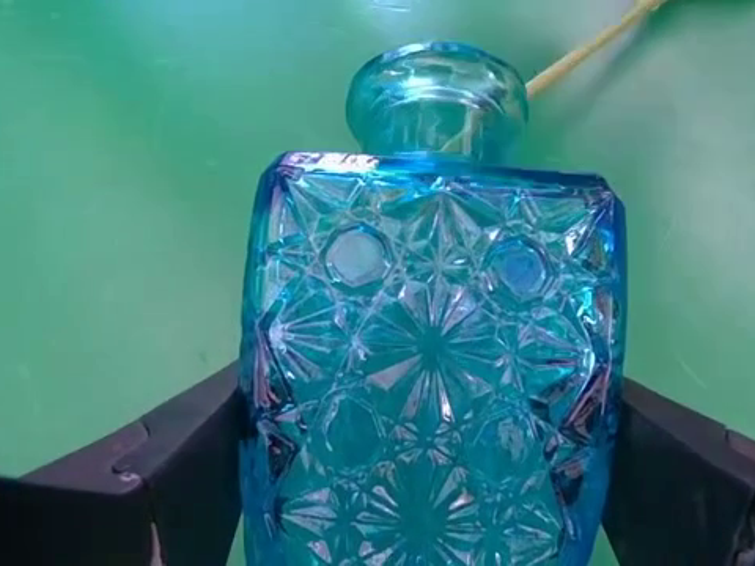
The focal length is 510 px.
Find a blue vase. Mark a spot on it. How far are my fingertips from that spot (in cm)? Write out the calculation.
Where the fingertips would meet: at (421, 377), depth ≈ 11.0 cm
Blue vase: at (434, 345), depth ≈ 8.5 cm
Ahead = object depth - fingertip depth = 8.5 - 11.0 = -2.5 cm
Right of the fingertips ≈ 0.0 cm
Down from the fingertips ≈ -1.0 cm
Straight-line distance = sqrt(ahead^2 + right^2 + down^2) = sqrt((-2.5)^2 + 0.0^2 + (-1.0)^2) = 2.7 cm
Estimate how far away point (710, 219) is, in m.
0.154
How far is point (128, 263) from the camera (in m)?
0.152
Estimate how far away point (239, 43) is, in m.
0.184
